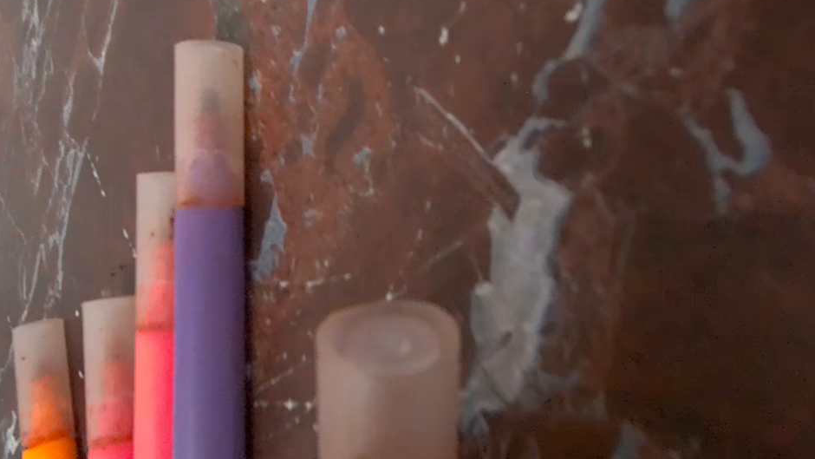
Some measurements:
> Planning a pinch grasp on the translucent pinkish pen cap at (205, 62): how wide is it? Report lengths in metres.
0.015 metres
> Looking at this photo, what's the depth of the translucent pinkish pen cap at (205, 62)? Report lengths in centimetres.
13.2 centimetres
